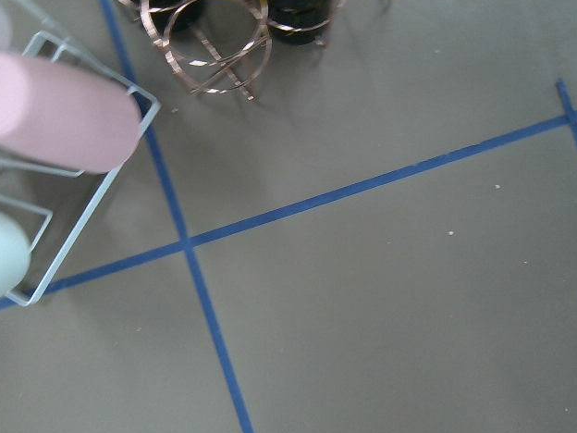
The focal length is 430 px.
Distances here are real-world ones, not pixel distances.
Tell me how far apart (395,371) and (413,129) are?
9.14 inches

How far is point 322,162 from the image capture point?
41.3 centimetres

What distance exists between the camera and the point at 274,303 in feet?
1.333

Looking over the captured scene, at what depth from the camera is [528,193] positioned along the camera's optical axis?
415mm

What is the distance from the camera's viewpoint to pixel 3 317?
400mm

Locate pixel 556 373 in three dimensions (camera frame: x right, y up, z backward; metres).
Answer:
(0.256, -0.150, -0.408)

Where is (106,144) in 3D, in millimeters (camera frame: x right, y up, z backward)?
(-134, 53, -318)

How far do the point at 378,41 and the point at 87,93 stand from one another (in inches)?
10.72

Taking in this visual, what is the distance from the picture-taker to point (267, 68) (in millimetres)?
416

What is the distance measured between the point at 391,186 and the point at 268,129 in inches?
5.14

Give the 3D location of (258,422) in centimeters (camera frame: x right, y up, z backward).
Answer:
(-2.8, -19.2, -40.1)

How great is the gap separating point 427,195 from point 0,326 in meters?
0.421

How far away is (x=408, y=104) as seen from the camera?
1.371 feet

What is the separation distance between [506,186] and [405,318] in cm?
16.1

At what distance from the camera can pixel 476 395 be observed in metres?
0.406

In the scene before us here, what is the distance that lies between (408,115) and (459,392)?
0.883 feet

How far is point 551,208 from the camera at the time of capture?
41.5 centimetres

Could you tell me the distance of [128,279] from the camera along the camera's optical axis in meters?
0.404
